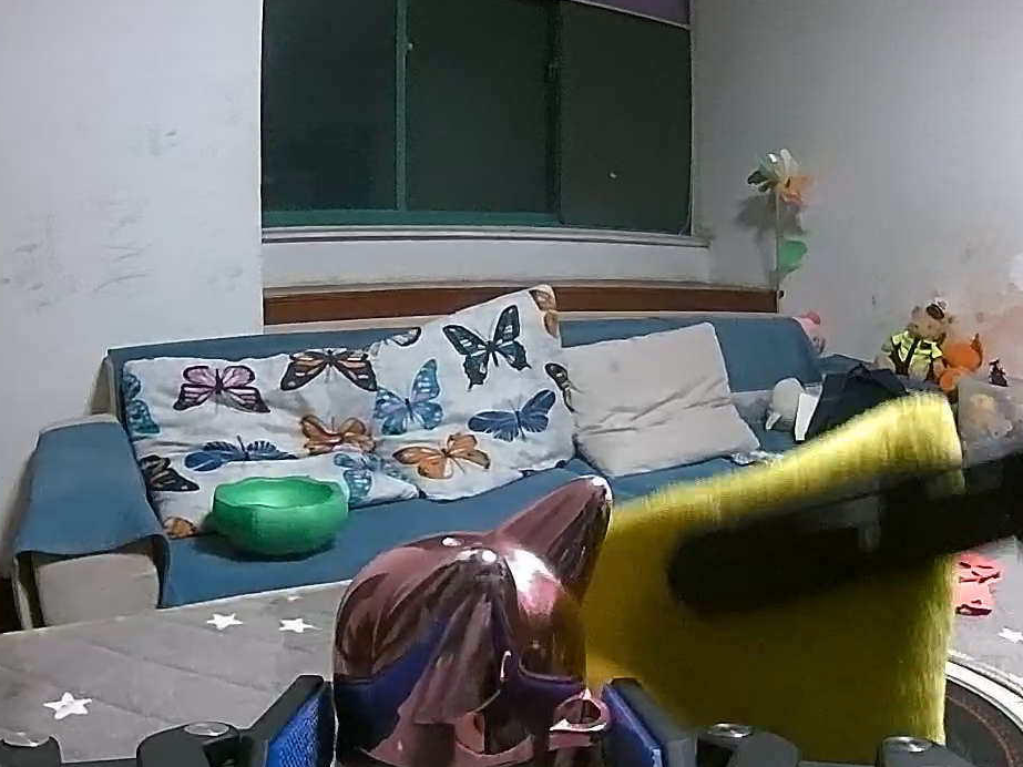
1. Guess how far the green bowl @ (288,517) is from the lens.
Roughly 144 cm.
